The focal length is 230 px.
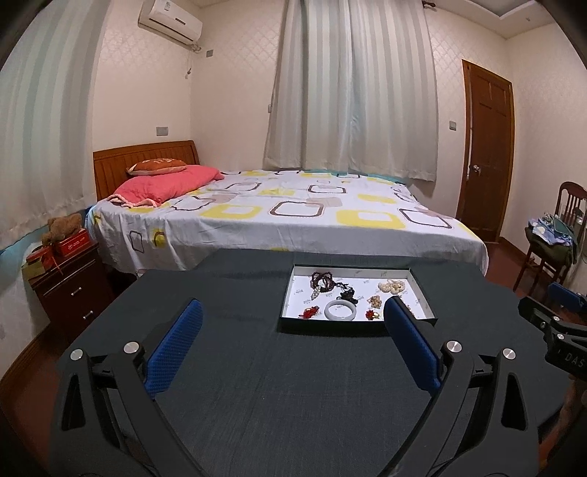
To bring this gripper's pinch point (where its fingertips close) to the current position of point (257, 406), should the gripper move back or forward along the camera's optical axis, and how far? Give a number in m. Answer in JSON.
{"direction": "forward", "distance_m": 0.134}

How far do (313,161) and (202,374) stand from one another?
194.3cm

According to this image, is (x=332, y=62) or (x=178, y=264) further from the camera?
(x=332, y=62)

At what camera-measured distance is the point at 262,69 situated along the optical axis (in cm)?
178.9

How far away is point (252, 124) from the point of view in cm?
202.2

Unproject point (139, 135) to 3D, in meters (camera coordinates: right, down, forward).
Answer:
(-1.280, -0.845, 1.421)

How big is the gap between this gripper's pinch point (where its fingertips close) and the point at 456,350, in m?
0.093

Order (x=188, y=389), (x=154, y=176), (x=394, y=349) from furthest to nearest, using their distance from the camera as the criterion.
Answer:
(x=154, y=176) > (x=394, y=349) > (x=188, y=389)

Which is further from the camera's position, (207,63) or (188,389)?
(207,63)

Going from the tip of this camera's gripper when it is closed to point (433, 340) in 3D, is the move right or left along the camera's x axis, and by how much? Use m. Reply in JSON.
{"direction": "right", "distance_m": 0.055}

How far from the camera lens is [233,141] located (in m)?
2.109

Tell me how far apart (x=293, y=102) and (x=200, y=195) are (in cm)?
127.8

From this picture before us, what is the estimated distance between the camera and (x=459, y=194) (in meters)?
1.922

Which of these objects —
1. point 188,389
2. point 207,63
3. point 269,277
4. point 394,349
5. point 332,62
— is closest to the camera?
point 188,389

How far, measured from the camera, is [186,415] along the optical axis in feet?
0.755

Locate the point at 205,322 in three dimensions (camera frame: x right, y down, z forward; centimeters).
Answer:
(-18.7, 18.2, 42.9)

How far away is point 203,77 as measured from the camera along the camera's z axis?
73.05 inches

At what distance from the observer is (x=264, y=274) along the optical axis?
0.627 metres

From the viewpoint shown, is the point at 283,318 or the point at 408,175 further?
the point at 408,175

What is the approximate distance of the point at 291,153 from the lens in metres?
2.025

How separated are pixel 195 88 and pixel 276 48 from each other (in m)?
0.961

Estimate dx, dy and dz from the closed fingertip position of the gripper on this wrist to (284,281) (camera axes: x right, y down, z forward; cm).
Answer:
(-2.5, 8.3, 45.4)

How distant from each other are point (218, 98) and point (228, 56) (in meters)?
0.513

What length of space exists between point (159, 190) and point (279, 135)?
49.09 inches

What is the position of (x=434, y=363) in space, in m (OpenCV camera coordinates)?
(0.050, 0.045, 0.060)

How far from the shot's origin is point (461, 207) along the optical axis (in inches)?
75.88

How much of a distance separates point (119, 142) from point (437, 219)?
209.1 cm
